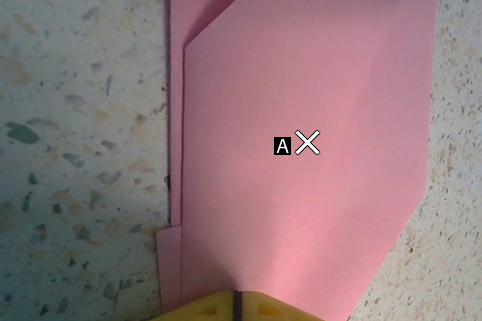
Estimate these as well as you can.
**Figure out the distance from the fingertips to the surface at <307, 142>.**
Roughly 4.9 cm

